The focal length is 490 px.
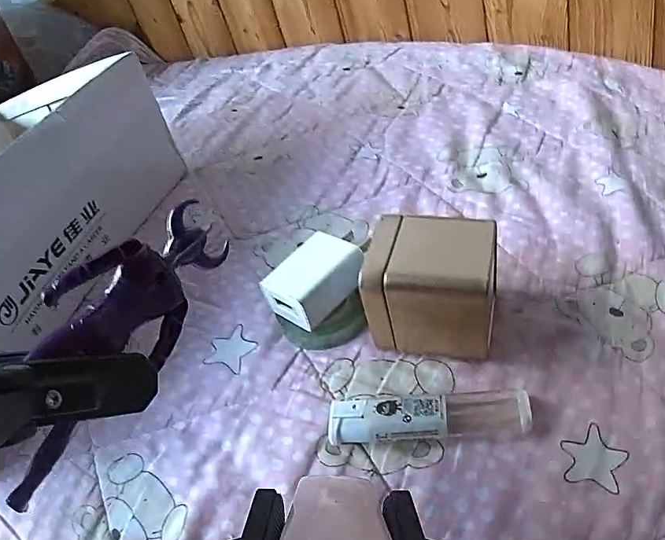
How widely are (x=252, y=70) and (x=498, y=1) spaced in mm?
299

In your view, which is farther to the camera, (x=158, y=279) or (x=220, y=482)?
(x=220, y=482)

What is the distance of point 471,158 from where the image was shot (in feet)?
1.040

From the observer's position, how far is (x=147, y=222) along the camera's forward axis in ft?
1.172

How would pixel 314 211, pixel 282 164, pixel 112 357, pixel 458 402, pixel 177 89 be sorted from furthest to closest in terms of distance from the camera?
pixel 177 89, pixel 282 164, pixel 314 211, pixel 458 402, pixel 112 357

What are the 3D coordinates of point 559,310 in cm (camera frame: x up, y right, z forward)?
(-1.5, 10.6, 21.0)

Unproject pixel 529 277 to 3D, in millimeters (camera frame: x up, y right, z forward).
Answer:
(-1, 97, 228)

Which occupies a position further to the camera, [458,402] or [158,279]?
[458,402]

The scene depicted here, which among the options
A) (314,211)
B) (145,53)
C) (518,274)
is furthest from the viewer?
(145,53)

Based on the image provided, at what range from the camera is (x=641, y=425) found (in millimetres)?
159

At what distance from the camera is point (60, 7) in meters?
0.719

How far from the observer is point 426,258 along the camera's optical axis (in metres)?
0.189

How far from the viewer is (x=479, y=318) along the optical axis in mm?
182

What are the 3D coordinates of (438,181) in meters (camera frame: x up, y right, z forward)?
(0.059, 0.067, 0.304)

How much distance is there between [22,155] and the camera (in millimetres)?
245

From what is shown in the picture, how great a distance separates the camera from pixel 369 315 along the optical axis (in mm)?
201

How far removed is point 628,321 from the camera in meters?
0.197

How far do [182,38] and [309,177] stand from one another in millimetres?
510

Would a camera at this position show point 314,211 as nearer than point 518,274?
No

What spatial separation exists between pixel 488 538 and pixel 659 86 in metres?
0.439

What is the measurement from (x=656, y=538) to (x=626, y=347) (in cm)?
8.7

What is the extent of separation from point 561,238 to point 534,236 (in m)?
0.015

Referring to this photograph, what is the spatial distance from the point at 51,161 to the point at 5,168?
0.036m
